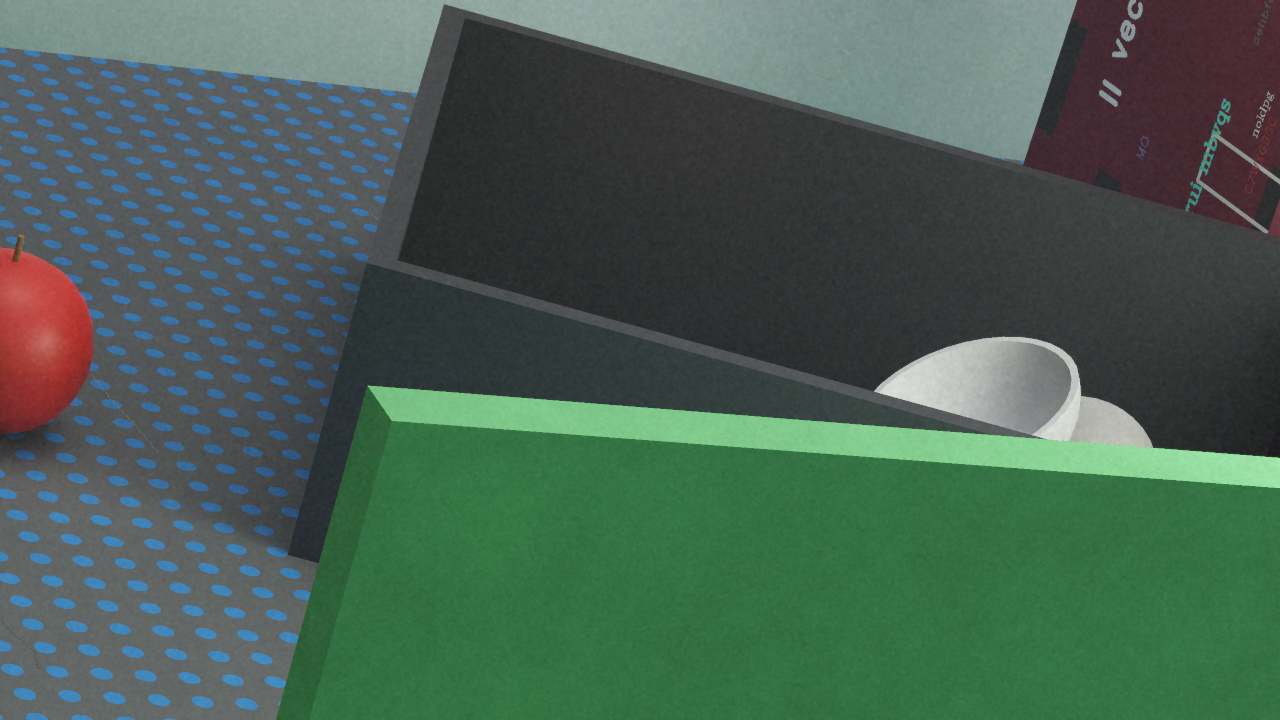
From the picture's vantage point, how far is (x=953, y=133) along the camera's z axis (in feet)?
8.24

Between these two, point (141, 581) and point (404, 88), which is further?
point (404, 88)

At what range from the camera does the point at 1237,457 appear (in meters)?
1.34

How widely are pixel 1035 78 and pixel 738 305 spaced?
0.60 m

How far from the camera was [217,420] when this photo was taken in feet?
5.82

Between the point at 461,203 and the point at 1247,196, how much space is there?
33.7cm

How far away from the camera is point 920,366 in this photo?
5.973ft

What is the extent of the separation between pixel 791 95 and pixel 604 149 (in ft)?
1.78

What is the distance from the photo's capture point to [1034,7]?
8.175ft

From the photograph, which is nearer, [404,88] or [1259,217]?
[1259,217]

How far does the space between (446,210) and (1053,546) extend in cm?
67.9

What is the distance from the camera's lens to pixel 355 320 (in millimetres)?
1648

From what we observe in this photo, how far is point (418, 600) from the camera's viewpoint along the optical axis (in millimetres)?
1229

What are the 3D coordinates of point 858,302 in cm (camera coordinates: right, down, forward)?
(9.3, -2.4, 194.7)

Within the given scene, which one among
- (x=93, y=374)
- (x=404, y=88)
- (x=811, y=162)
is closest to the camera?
(x=93, y=374)

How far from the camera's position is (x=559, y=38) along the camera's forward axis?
1.92 meters

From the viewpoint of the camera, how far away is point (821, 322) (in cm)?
195.1

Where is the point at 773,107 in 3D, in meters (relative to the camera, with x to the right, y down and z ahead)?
(0.056, -0.105, 1.916)

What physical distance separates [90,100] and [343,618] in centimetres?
85.6

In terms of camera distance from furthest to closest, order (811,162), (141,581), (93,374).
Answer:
(811,162) → (93,374) → (141,581)

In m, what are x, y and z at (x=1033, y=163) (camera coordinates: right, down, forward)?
(0.179, -0.089, 2.084)

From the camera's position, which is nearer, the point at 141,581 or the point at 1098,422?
the point at 141,581

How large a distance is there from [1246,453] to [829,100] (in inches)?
22.04
